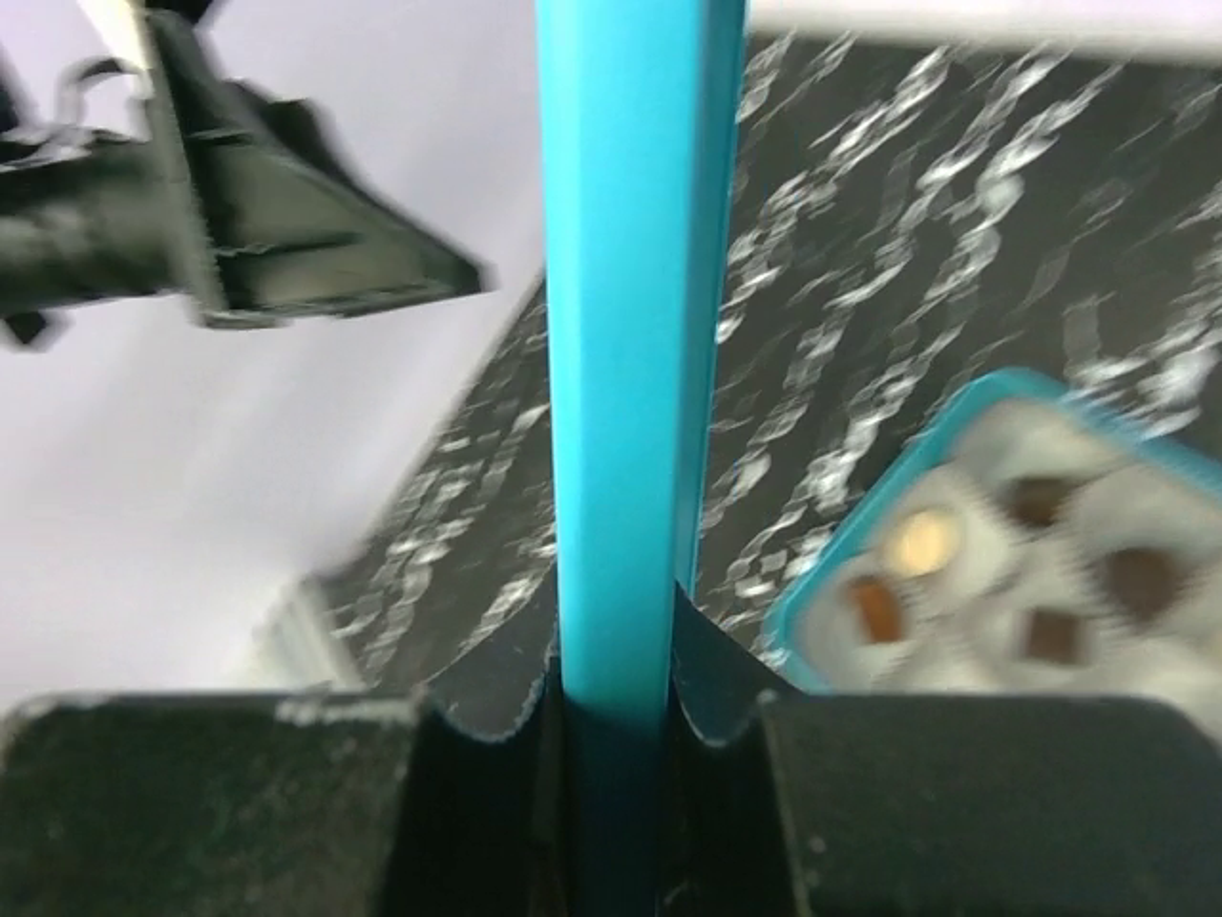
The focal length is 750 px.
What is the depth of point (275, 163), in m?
0.254
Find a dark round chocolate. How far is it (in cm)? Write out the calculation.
Position in the image: (1142, 577)
Edge pixels: (1118, 600), (1168, 554)
Apparent span = sqrt((1168 - 1118)**2 + (600 - 554)**2) = 68 px
Actual span ~ 3.0 cm
Distance = focal length * actual span / apparent span = 750 * 3.0 / 68 = 33.1 cm
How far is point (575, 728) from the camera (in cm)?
7.8
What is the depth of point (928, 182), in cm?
49.8
